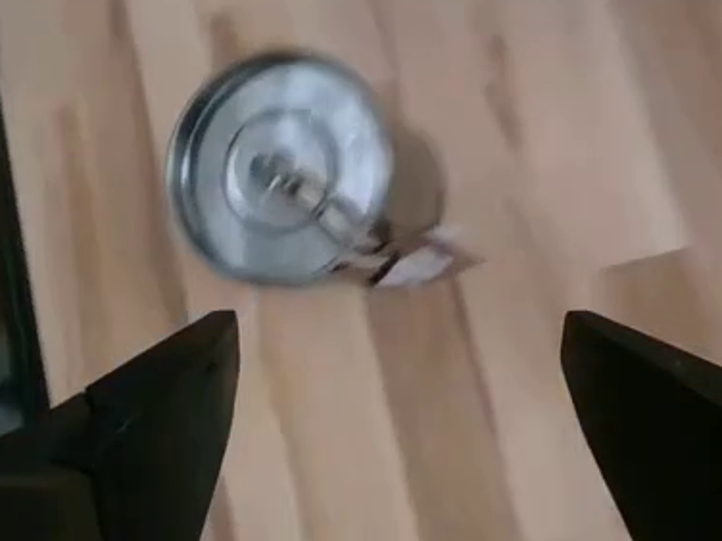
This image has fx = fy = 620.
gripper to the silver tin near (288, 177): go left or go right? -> left
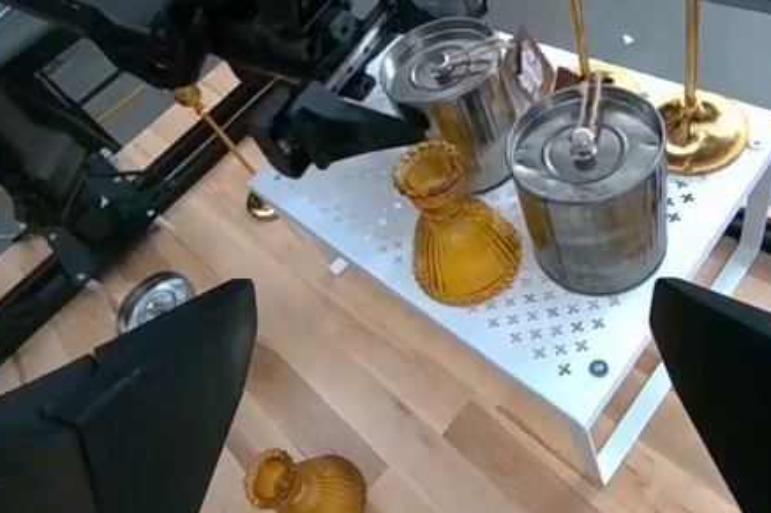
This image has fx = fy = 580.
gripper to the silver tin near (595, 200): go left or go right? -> right
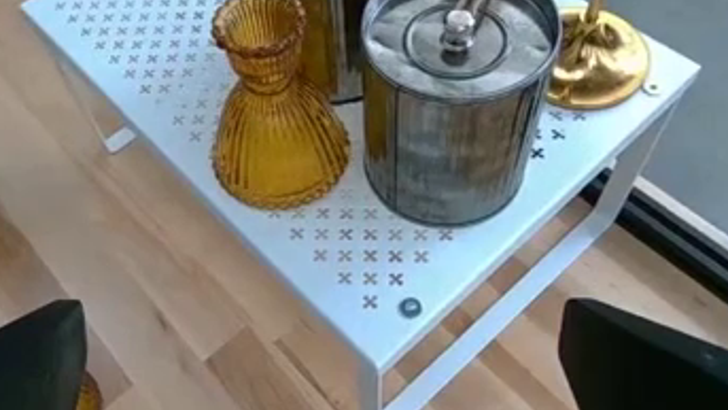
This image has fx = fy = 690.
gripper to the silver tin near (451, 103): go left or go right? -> right
